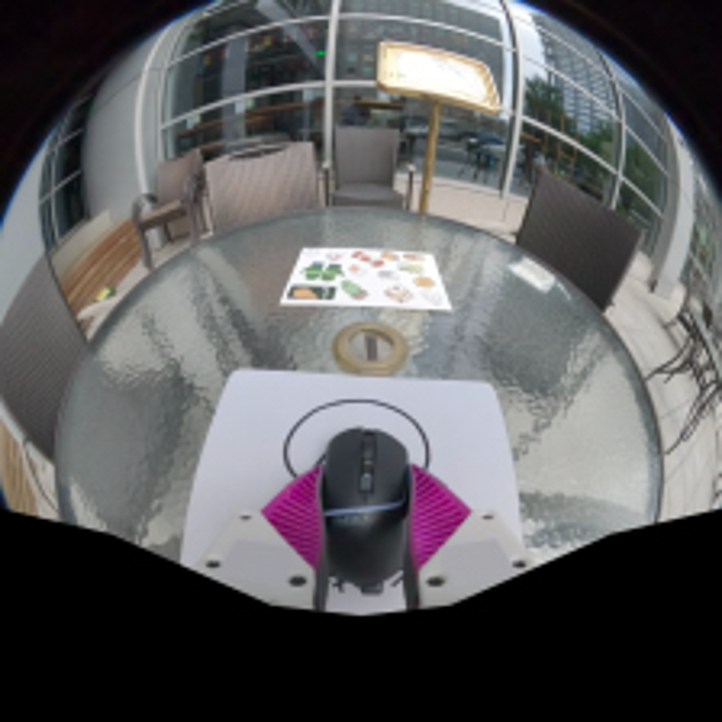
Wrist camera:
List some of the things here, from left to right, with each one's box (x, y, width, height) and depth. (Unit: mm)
brown wicker chair: [132, 148, 71, 123], 1866 mm
white mat: [180, 371, 342, 196], 201 mm
brown wicker chair: [206, 142, 113, 93], 961 mm
sticker sheet: [280, 248, 171, 65], 387 mm
brown wicker chair: [326, 126, 90, 84], 1822 mm

